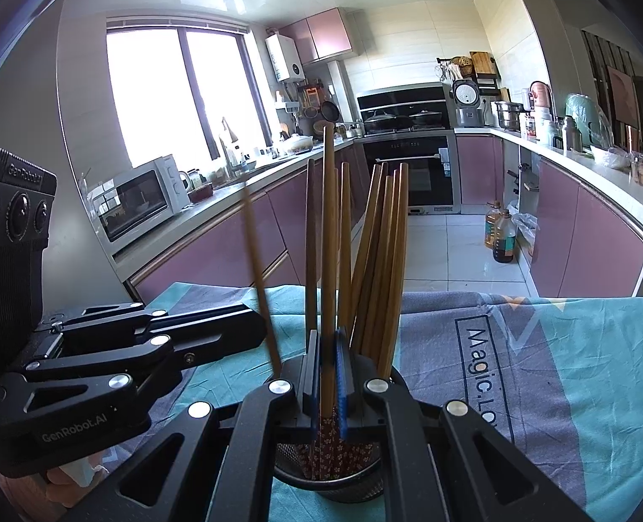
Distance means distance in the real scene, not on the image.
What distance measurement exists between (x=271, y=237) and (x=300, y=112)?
1790mm

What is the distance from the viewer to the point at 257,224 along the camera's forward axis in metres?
1.063

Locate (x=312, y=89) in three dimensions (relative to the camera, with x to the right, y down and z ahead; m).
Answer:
(-0.102, -1.824, 2.294)

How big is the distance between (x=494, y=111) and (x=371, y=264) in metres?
2.358

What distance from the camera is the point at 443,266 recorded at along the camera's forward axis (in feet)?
5.050

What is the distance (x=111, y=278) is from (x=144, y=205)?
0.432 m

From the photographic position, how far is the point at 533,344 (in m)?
0.190

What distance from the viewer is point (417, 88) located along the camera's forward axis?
1958mm

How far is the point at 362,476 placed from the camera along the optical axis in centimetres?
8.2

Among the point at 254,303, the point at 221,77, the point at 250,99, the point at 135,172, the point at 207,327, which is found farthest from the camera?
the point at 250,99

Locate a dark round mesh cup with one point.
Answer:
(328,485)

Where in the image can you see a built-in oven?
[411,173]

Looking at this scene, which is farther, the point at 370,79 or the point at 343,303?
the point at 370,79

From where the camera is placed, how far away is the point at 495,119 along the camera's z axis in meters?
1.595

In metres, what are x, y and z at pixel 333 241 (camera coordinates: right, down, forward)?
(0.006, -0.010, 0.129)

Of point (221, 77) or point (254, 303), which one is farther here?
point (221, 77)

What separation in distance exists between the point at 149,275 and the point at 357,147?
6.713ft

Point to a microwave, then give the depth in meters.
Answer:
(139, 198), 0.745 meters

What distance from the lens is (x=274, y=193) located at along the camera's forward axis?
117.8 centimetres

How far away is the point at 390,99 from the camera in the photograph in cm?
211.6
